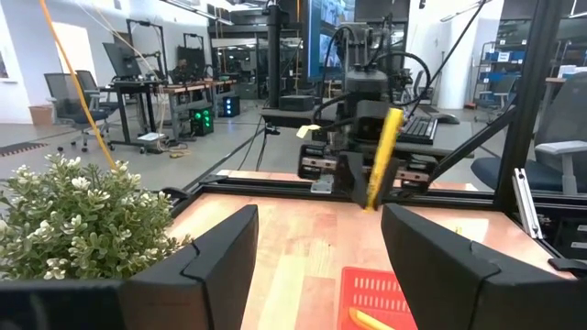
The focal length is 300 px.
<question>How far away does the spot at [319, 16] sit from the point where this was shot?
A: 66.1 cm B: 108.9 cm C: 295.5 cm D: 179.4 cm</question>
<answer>B</answer>
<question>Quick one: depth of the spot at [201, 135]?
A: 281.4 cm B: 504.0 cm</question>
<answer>B</answer>
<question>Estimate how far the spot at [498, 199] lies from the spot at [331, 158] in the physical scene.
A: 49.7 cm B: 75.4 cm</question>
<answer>A</answer>
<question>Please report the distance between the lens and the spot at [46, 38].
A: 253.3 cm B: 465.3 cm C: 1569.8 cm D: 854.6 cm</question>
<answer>B</answer>
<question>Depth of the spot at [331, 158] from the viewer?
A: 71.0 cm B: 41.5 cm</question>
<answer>B</answer>
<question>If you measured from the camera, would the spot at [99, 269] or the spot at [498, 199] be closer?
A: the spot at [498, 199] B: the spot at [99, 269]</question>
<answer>B</answer>
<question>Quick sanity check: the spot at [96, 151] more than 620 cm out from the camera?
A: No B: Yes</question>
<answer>A</answer>
